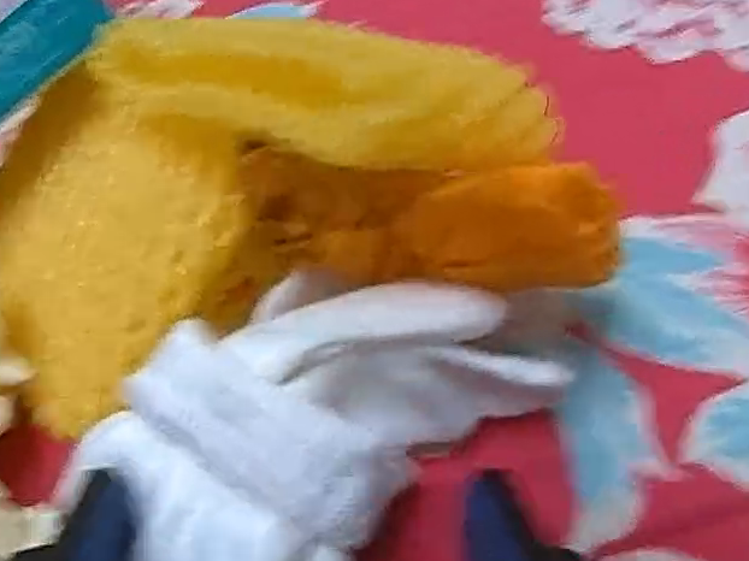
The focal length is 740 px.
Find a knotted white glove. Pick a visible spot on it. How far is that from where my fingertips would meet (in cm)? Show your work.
Where the fingertips would meet: at (299, 501), depth ≈ 12.9 cm
Knotted white glove: at (260, 452), depth ≈ 10.4 cm
Ahead = object depth - fingertip depth = 10.4 - 12.9 = -2.5 cm
Right of the fingertips ≈ -0.6 cm
Down from the fingertips ≈ -1.5 cm
Straight-line distance = √(ahead² + right² + down²) = √((-2.5)² + (-0.6)² + (-1.5)²) = 3.0 cm
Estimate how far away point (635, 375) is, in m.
0.134
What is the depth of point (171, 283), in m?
0.141
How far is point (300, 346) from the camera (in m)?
0.109
